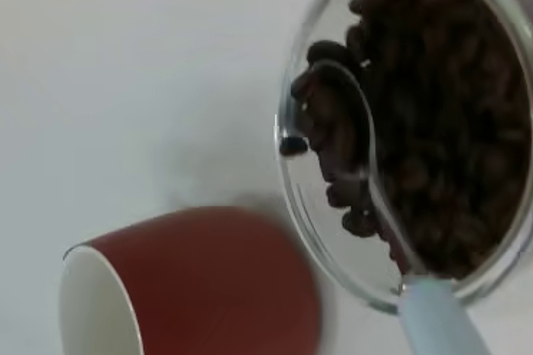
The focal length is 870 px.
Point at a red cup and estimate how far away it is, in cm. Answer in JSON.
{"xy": [189, 307], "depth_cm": 32.6}
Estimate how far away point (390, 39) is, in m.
0.216
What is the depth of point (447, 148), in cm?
20.7
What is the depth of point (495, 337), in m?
0.293
